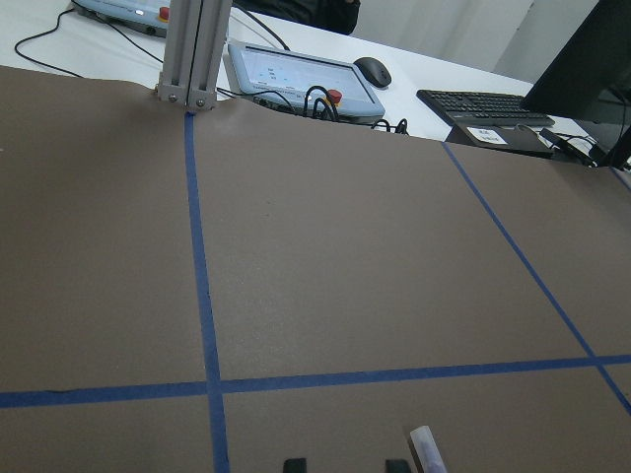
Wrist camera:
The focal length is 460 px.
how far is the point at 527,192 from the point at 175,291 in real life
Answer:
around 22.3 inches
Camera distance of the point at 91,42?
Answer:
around 32.2 inches
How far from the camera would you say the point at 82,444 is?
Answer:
around 10.7 inches
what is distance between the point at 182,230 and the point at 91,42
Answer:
around 23.4 inches
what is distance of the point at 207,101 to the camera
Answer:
around 22.3 inches
